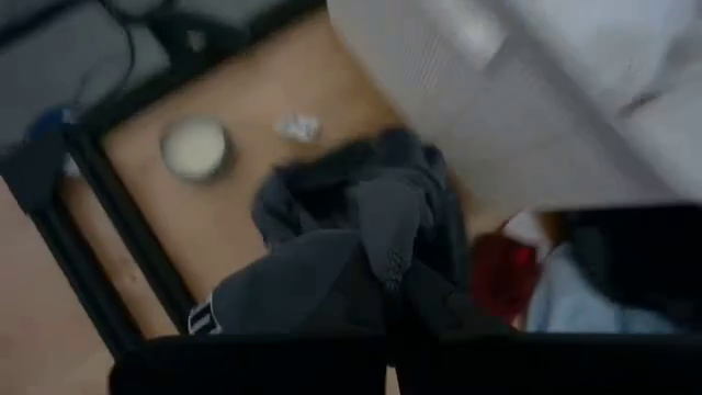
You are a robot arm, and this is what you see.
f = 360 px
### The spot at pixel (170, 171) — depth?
around 32.5 centimetres

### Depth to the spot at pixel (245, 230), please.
around 32.3 centimetres

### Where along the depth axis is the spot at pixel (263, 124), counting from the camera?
around 34.5 centimetres

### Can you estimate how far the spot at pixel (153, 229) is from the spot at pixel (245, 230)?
around 8.1 centimetres

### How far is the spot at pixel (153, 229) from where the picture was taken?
around 31.5 centimetres

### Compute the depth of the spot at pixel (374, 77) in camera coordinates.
around 34.8 centimetres

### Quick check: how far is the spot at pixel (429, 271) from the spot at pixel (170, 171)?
around 30.7 centimetres

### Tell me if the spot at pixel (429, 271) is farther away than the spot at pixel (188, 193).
nope

